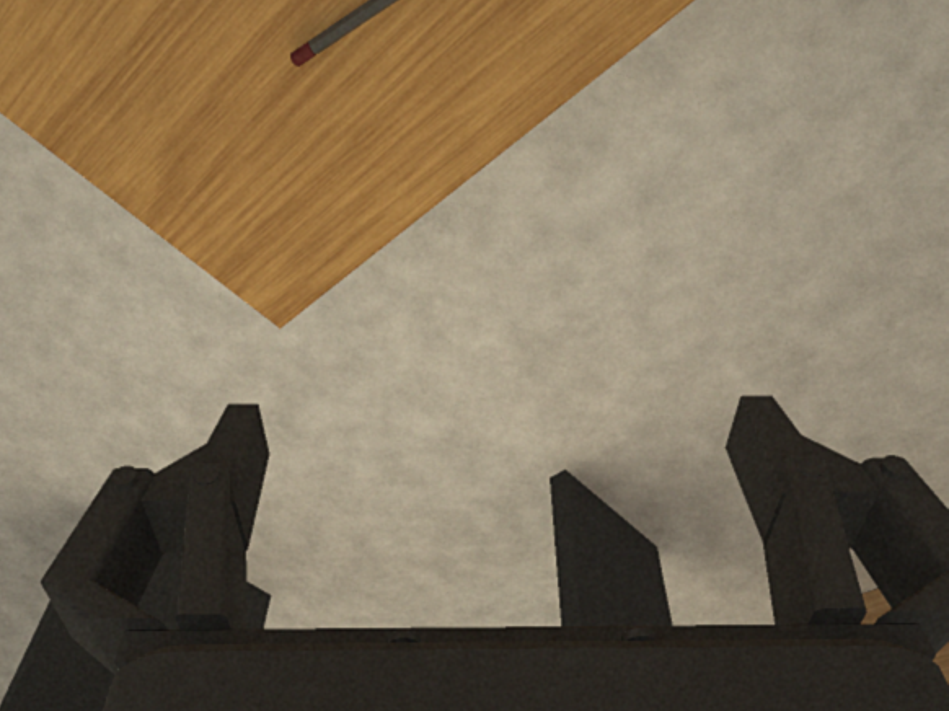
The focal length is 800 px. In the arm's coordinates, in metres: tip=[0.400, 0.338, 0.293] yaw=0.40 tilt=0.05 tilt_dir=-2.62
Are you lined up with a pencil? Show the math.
Pencil: at (379, 2)
Spot straight below the gripper: (491, 13)
Error right in the image ≈ -0.051 m
Error up in the image ≈ 0.007 m
Image right, in the arm's axes = (cos(yaw), sin(yaw)) = (cos(0.40), sin(0.40)) = (0.921, 0.389)
Image up, in the arm's axes = (-sin(yaw), cos(yaw)) = (-0.389, 0.921)
Move = error right · image right + error up · image up = -0.051 · (0.921, 0.389) + 0.007 · (-0.389, 0.921) = (-0.050, -0.013) m
New position = tip + move = (0.400, 0.338) + (-0.050, -0.013) = (0.350, 0.325) m
Distance to move = √((-0.050)² + (-0.013)²) = 0.052 m
Lined up (within 0.02 m)? 0.052 ≥ 0.02, so no
